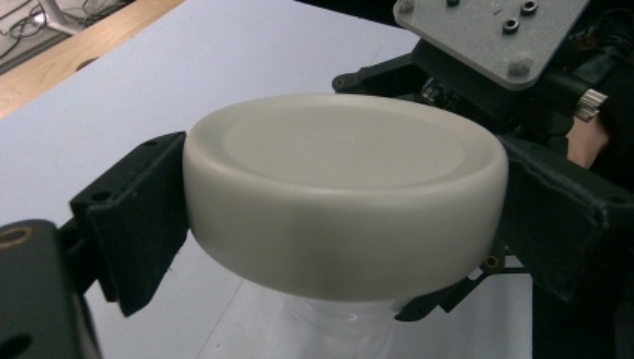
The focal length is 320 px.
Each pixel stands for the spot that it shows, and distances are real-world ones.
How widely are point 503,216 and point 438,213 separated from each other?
0.036 metres

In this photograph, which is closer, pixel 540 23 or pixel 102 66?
pixel 540 23

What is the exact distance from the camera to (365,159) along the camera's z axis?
2.98 inches

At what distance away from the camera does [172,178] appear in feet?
0.268

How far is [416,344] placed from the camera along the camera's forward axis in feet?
0.713

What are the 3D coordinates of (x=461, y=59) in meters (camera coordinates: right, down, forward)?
(0.051, -0.042, 0.112)

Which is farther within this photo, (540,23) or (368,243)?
(540,23)

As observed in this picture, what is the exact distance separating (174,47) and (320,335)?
385 mm

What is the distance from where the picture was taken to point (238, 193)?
6.5cm

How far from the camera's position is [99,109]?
0.338m

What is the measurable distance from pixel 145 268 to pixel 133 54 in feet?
1.364

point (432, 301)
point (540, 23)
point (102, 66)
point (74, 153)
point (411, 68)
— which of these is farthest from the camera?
point (102, 66)

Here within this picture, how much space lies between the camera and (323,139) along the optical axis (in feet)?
0.272

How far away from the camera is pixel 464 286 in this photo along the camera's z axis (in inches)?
5.75

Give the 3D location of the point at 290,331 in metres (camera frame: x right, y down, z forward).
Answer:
(-0.017, 0.103, 0.218)

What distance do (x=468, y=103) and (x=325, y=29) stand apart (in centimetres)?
36.9

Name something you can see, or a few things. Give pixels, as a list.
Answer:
- round white lid (344, 186)

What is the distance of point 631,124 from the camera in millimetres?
174
